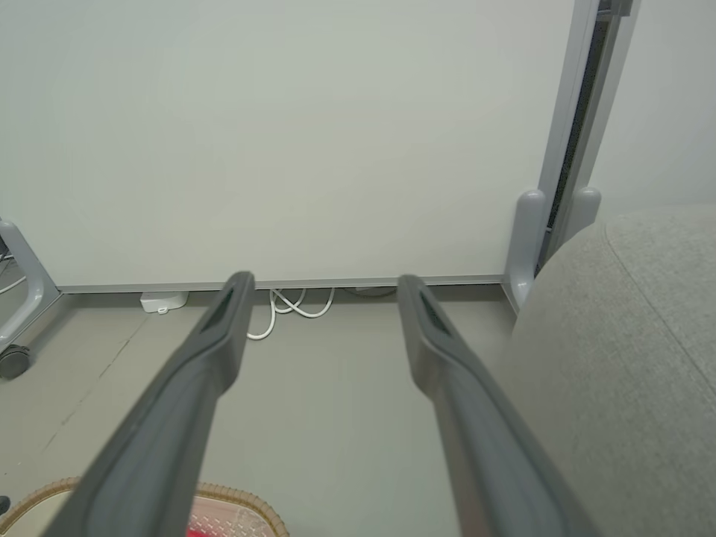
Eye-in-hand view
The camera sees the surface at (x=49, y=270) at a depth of 706 millimetres.
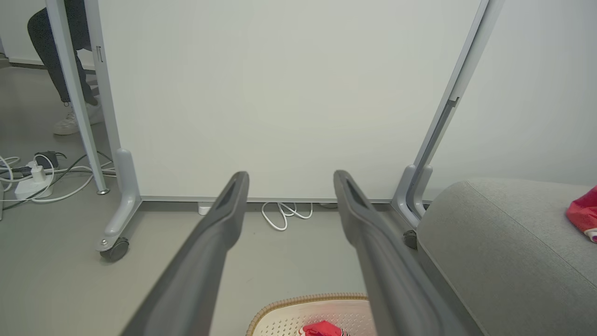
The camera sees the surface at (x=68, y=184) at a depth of 821 millimetres.
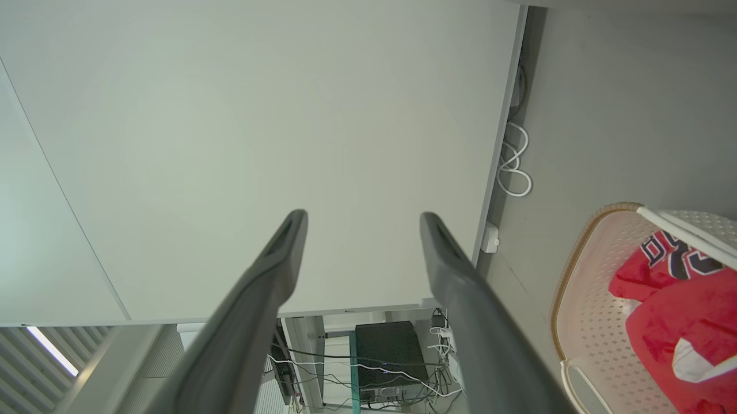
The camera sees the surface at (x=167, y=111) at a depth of 631 millimetres.
